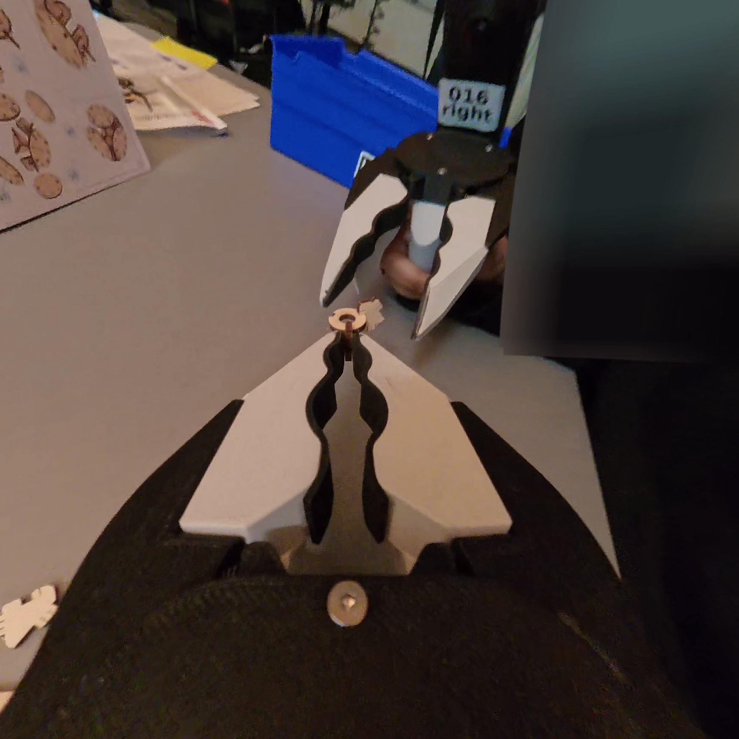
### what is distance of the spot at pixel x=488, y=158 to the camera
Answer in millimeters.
220

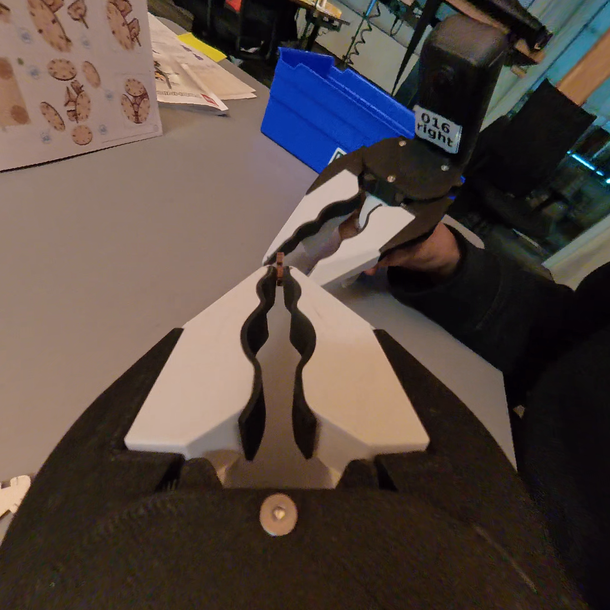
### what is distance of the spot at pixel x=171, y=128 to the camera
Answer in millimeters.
346

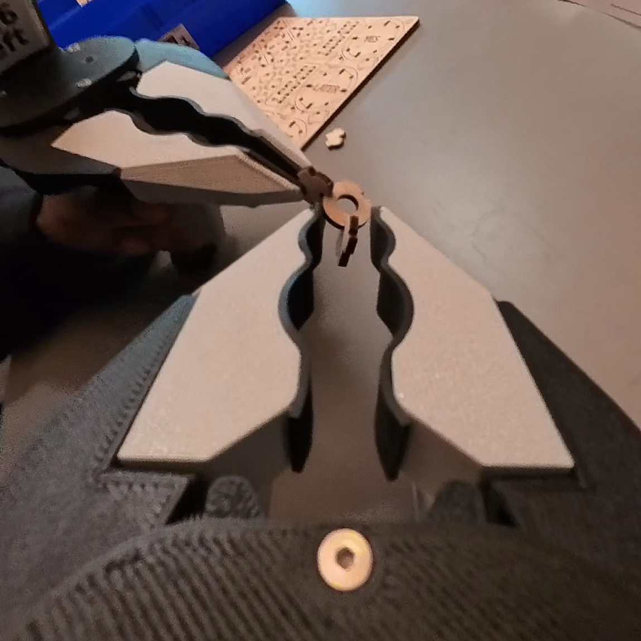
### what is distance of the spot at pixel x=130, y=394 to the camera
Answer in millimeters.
78

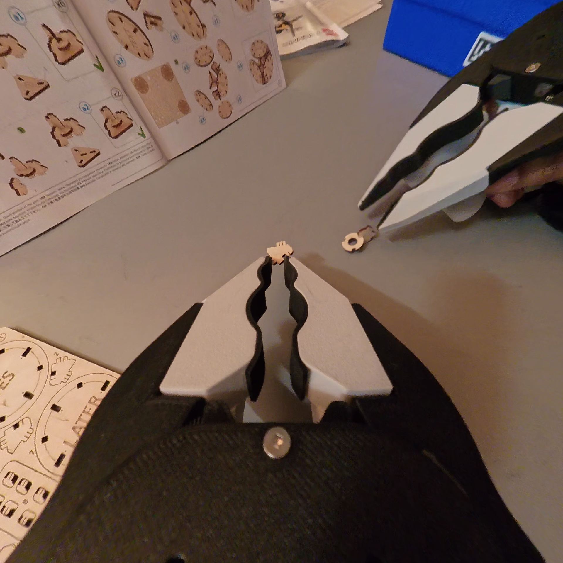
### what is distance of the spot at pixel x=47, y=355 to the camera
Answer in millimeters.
157

